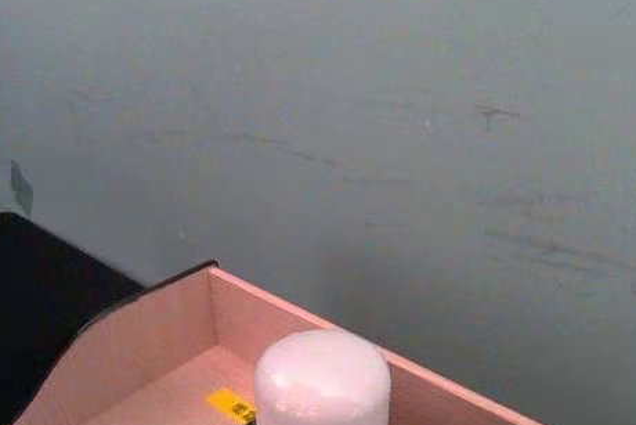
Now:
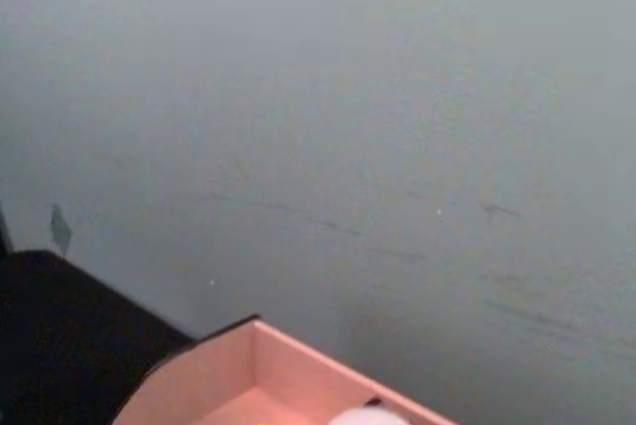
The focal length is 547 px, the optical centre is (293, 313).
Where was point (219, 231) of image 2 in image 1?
[181, 174]
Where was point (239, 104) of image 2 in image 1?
[191, 16]
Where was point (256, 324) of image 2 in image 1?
[212, 271]
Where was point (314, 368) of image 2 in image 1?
[281, 319]
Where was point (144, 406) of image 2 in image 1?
[78, 370]
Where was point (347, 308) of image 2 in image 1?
[326, 251]
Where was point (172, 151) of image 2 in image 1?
[123, 84]
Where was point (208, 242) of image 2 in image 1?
[170, 188]
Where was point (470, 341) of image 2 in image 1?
[468, 281]
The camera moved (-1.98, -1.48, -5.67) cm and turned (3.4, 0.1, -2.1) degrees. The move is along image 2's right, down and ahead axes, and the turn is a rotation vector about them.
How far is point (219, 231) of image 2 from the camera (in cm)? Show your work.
Match in image 1: (181, 174)
Lens distortion: small
Without the rotation = (181, 174) rotated by (-3.4, -0.1, 2.1) degrees = (186, 204)
Shift in x = 186 − 219 = -33 px
Pixels from centre = 186 − 293 = -107 px
Depth = (focal length × move right − pixels from centre × move ahead) ÷ shift = (547 × (-1.98) − (-107) × (-5.67)) ÷ (-33) = (-1083.06 − 606.69) ÷ (-33) = -1689.75 ÷ (-33) = 51.2 cm
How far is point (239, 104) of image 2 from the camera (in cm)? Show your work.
Match in image 1: (191, 16)
Lens distortion: small
Without the rotation = (191, 16) rotated by (-3.4, -0.1, 2.1) degrees = (203, 53)
Shift in y = 53 − 104 = -51 px
Pixels from centre = 53 − 313 = -260 px
Depth = (focal length × move down − pixels from centre × move ahead) ÷ shift = (547 × (-1.48) − (-260) × (-5.67)) ÷ (-51) = (-809.56 − 1474.2) ÷ (-51) = -2283.76 ÷ (-51) = 44.8 cm
